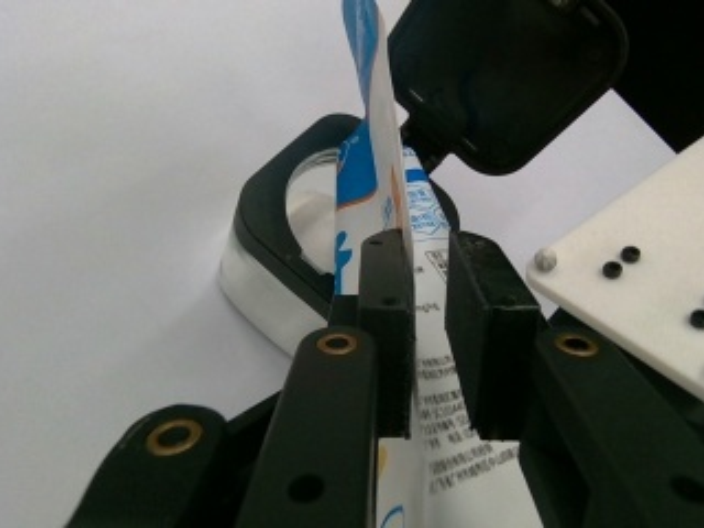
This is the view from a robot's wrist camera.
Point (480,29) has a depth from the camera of 7 inches.
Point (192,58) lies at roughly 11 inches from the camera.
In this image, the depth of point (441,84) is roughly 7 inches.
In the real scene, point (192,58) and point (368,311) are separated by 10 inches, point to point.
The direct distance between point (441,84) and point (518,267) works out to 6 inches.
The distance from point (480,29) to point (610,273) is 4 inches.
